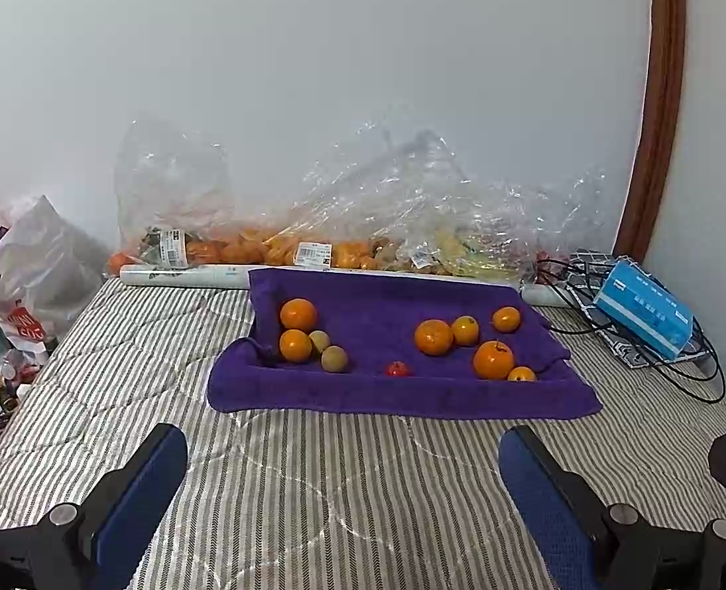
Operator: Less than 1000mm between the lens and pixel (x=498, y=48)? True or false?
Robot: true
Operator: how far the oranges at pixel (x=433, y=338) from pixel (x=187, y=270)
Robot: approximately 341mm
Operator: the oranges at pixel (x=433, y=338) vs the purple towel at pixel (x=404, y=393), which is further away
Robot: the oranges
